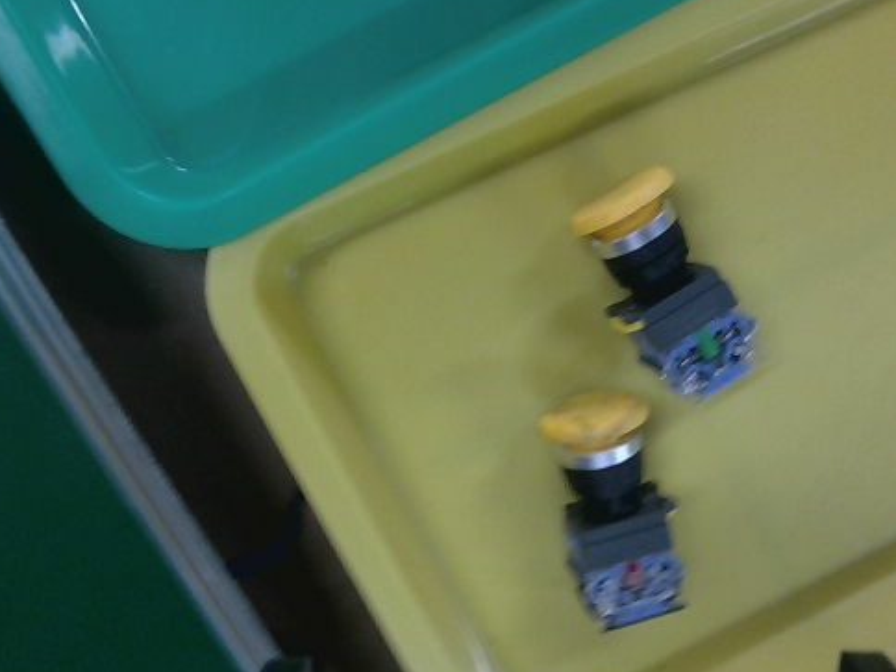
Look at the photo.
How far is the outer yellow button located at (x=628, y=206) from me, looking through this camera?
279 millimetres, roughly.
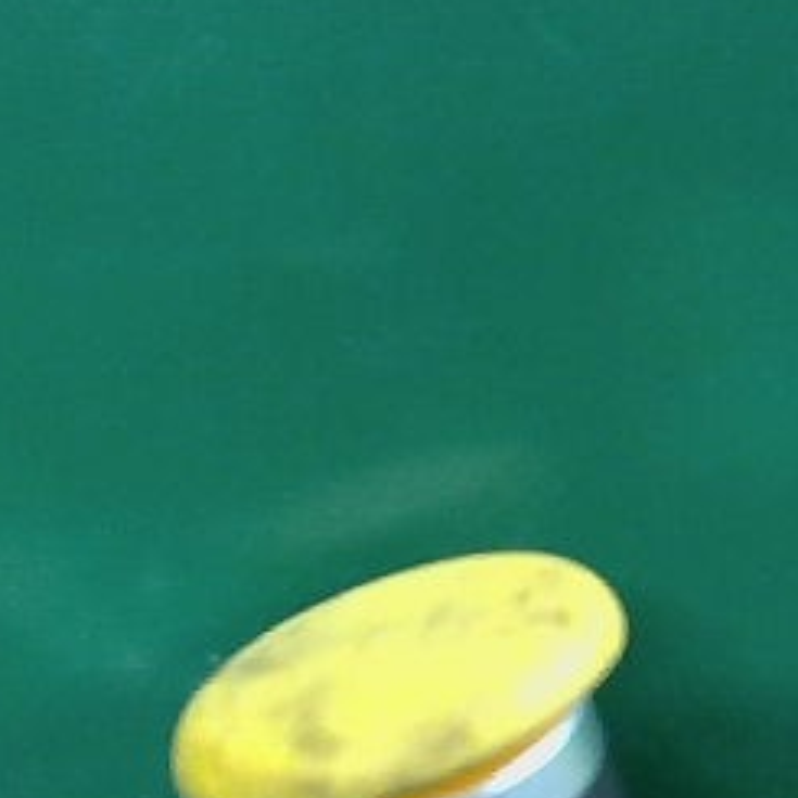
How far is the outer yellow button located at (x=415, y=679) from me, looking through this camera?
123 millimetres, roughly.
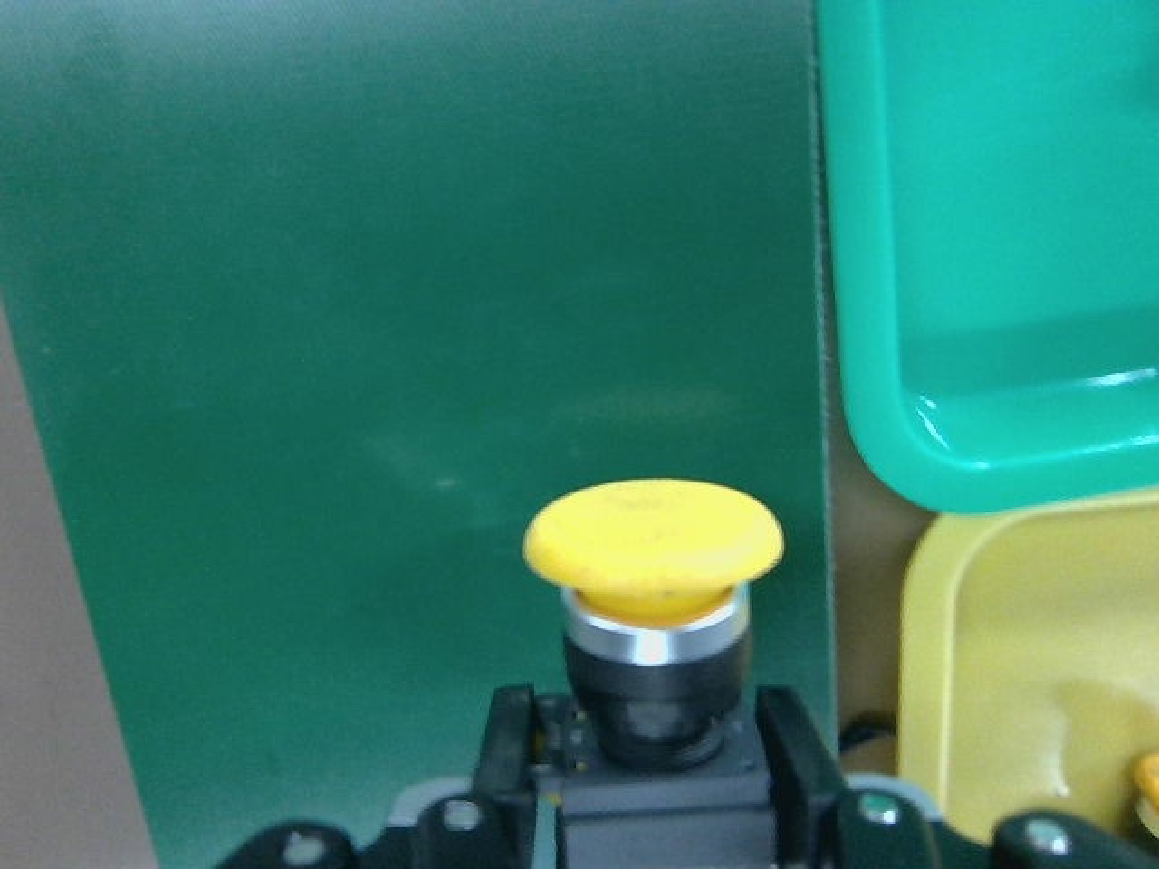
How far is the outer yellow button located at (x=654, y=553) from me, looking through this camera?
137 millimetres, roughly.
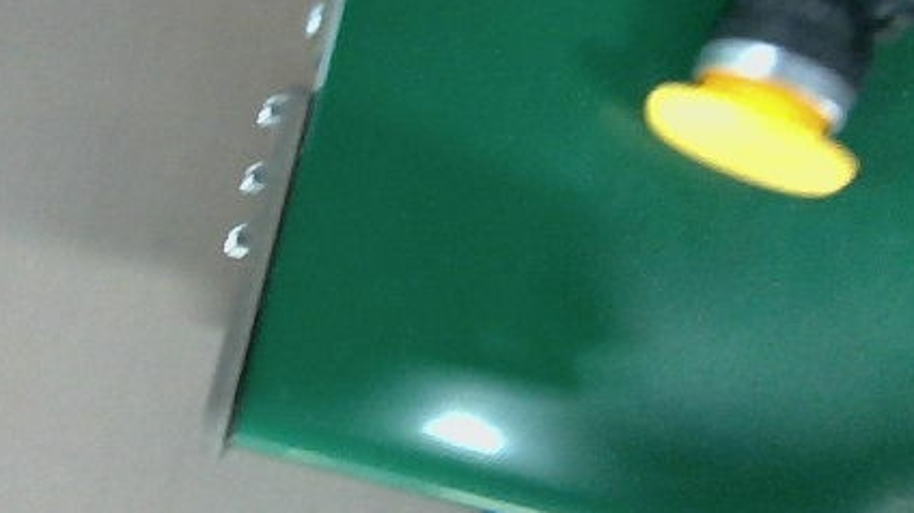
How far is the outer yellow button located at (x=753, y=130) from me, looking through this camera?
204 millimetres, roughly.
